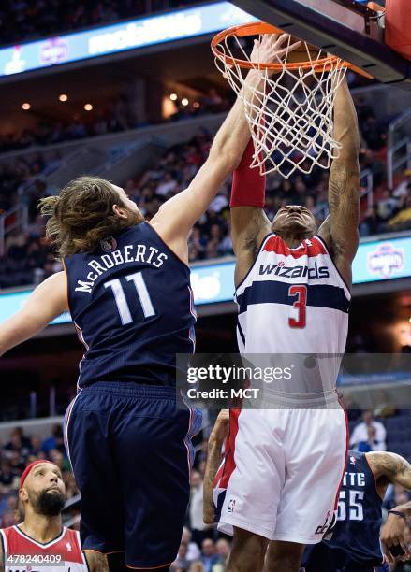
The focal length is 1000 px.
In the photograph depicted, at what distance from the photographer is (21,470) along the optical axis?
49.8 feet

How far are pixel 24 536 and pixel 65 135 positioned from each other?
18612 millimetres

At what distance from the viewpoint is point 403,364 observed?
49.0 feet

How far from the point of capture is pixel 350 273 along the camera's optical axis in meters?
4.73

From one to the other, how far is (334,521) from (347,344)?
13132mm

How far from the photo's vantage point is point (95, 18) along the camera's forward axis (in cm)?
2266

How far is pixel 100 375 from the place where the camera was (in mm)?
3662

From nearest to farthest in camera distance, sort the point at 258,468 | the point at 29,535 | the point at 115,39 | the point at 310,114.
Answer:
the point at 258,468 → the point at 310,114 → the point at 29,535 → the point at 115,39

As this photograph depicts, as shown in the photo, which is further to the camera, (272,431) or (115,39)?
(115,39)

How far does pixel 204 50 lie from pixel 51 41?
335 centimetres

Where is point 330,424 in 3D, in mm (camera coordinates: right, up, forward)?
(560, -626, 4500)

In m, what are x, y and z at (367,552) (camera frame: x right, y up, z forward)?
(0.92, -1.53, 5.71)

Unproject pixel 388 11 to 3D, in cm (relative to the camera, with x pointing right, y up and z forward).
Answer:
(81, 122, 443)

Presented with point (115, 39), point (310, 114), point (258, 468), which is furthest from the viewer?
point (115, 39)

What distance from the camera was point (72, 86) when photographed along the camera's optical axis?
24.6m

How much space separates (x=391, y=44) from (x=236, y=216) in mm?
1114

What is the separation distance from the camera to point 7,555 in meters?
6.26

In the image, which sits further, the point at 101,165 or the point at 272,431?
the point at 101,165

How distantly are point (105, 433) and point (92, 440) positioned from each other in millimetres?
59

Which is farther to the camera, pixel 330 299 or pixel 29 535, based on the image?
pixel 29 535

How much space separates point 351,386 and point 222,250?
3.76 meters

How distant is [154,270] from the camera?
148 inches

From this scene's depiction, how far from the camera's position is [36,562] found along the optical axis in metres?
6.23
